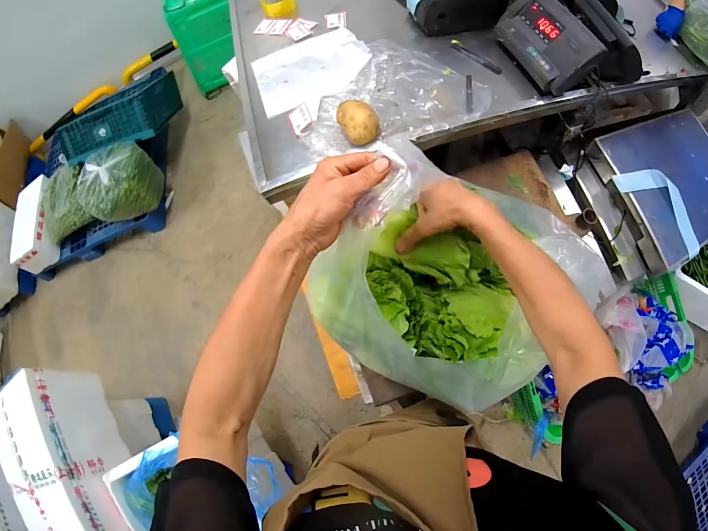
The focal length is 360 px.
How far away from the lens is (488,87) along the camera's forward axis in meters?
0.680

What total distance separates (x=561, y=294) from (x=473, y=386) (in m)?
0.235

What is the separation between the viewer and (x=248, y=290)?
33.6 cm

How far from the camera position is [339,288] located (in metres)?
0.469

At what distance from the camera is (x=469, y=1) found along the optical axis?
63.7cm

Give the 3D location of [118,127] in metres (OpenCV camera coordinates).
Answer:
(-1.097, -0.608, 1.311)

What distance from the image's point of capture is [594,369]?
28.8 cm

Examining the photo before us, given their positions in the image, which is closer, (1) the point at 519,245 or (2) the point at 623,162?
(1) the point at 519,245

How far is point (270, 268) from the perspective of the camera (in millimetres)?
339

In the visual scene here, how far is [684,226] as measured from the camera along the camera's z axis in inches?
28.63

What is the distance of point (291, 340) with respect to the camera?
4.718ft

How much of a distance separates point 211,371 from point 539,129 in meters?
1.065

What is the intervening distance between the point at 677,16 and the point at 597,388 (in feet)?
4.390

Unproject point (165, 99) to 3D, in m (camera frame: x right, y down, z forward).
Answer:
(-0.966, -0.809, 1.491)

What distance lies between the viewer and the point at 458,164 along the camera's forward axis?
1.193m

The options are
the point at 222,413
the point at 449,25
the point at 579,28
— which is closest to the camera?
the point at 222,413

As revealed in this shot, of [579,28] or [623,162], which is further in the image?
[623,162]

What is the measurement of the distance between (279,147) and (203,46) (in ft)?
4.625

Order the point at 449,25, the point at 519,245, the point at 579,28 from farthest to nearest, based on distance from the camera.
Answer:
the point at 449,25, the point at 579,28, the point at 519,245

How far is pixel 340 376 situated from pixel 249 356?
1.080 m

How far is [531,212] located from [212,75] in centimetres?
188.4

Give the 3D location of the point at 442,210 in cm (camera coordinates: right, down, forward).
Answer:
(10.5, -6.5, 42.0)

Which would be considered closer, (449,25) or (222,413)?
(222,413)
